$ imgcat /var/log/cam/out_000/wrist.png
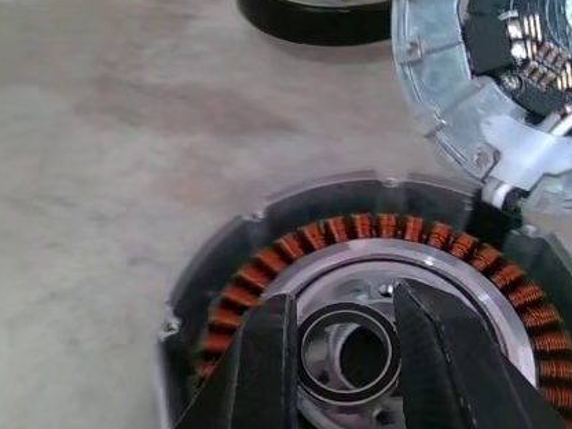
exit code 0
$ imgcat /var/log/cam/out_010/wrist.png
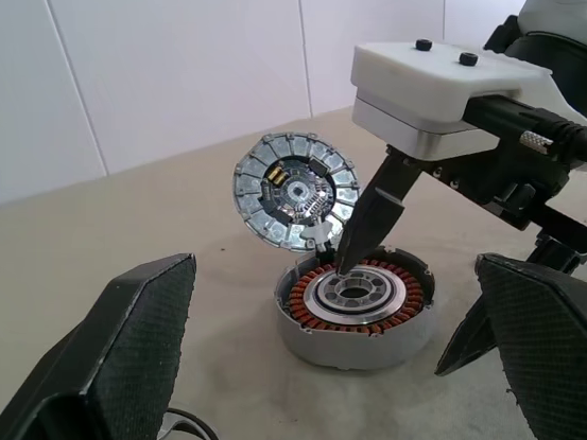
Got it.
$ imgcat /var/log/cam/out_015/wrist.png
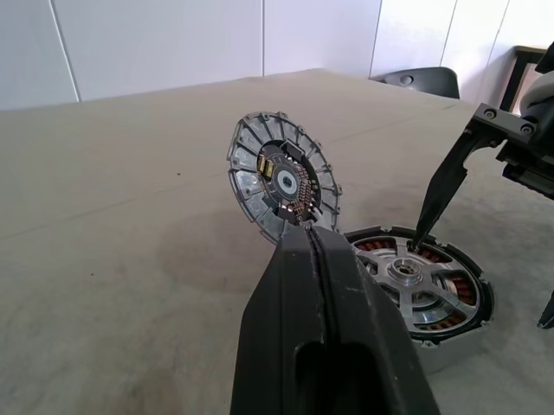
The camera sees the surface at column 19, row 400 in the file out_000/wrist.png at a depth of 11.5 centimeters.
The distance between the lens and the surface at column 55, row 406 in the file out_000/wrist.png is 11.4 centimeters.
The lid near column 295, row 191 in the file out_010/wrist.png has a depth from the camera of 24.7 centimeters.
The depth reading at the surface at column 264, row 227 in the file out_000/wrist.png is 11.8 centimeters.
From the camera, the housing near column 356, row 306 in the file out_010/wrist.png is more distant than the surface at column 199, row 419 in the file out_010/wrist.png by 3.4 centimeters.
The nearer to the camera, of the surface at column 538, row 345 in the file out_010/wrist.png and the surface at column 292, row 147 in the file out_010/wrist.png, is the surface at column 538, row 345 in the file out_010/wrist.png.
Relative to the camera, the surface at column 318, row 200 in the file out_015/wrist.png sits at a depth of 20.1 centimeters.
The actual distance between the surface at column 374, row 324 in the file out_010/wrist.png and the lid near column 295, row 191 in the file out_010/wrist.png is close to 8.8 centimeters.
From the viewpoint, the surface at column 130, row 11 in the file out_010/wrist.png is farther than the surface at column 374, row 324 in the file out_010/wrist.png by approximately 33.3 centimeters.
